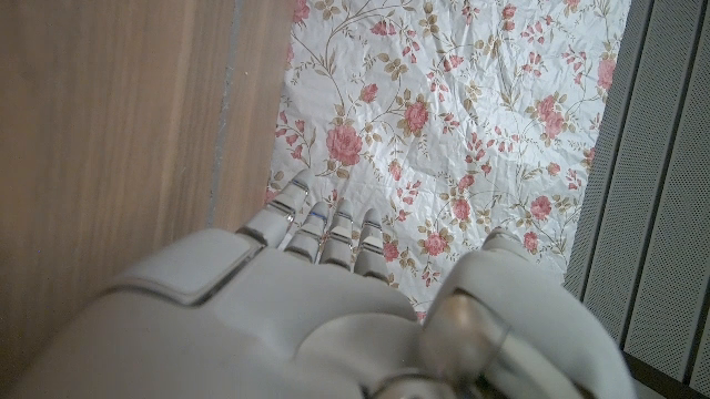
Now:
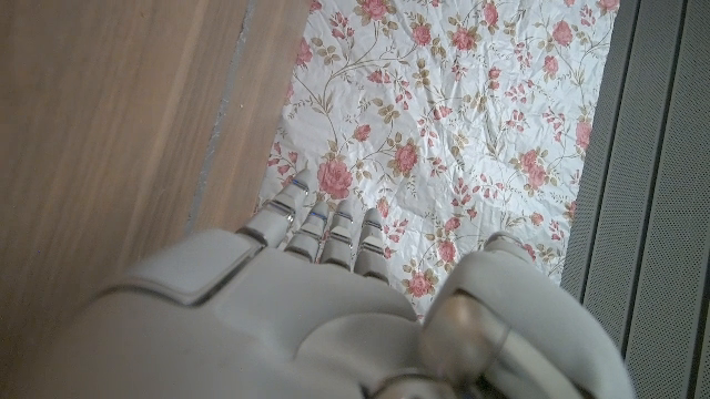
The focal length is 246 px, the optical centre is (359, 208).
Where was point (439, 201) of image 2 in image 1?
[452, 159]
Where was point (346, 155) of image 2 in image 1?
[354, 119]
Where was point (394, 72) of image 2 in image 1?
[399, 21]
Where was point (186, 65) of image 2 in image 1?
[190, 29]
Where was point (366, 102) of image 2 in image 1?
[371, 58]
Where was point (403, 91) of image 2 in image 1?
[410, 42]
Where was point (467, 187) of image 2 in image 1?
[481, 142]
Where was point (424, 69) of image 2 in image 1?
[431, 14]
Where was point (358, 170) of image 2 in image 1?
[368, 133]
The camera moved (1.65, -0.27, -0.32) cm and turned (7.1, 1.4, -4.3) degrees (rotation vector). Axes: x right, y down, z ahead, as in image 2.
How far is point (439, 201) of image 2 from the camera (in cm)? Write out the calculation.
In image 1: (452, 159)
Lens distortion: small
Without the rotation = (452, 159) rotated by (-7.1, -1.4, 4.3) degrees = (446, 197)
Parallax in x = 446 - 439 = 7 px, too small to triangulate
Estimated depth ≈ 60.8 cm
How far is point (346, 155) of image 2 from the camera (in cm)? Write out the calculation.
In image 1: (354, 119)
Lens distortion: small
Without the rotation = (354, 119) rotated by (-7.1, -1.4, 4.3) degrees = (354, 152)
Parallax in x = 354 - 346 = 8 px, too small to triangulate
Estimated depth ≈ 56.3 cm
